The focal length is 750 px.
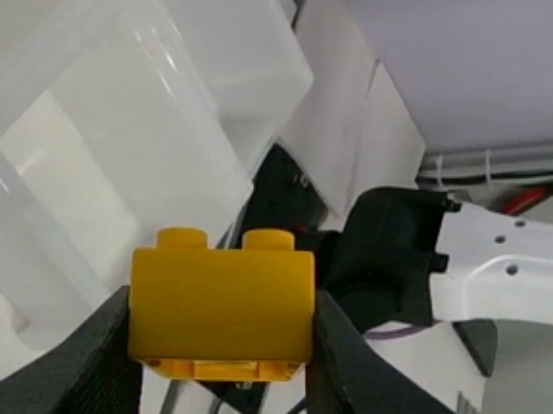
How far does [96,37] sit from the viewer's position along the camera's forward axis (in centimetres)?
34.0

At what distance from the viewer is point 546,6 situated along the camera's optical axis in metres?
0.66

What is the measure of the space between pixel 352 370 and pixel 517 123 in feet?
2.47

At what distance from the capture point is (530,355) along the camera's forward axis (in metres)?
1.61

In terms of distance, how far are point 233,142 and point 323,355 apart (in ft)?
1.36

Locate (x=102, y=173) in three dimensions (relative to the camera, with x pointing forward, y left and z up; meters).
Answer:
(0.438, 0.102, 0.020)

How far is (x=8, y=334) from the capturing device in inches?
14.91

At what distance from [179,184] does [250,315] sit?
12.32 inches

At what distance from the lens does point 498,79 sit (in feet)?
2.47

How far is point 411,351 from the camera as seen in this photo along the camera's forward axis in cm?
81.1

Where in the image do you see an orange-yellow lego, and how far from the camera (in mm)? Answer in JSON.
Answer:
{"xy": [221, 303], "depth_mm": 121}

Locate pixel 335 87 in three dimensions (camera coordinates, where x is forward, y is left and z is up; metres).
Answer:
(0.685, -0.053, 0.109)

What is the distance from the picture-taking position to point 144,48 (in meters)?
0.37

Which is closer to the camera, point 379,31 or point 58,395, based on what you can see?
point 58,395

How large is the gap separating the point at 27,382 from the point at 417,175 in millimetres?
781

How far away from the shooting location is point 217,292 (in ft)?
0.40

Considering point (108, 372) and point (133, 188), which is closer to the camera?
point (108, 372)

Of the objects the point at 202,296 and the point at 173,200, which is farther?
the point at 173,200
